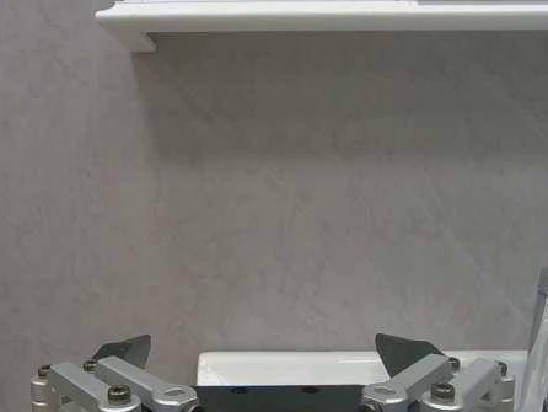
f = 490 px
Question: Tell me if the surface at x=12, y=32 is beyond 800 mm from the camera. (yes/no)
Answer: no

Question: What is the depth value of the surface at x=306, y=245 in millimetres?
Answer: 592 mm

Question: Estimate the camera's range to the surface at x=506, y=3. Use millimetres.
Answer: 462 mm

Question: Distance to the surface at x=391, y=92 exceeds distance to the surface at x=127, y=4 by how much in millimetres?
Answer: 134 mm

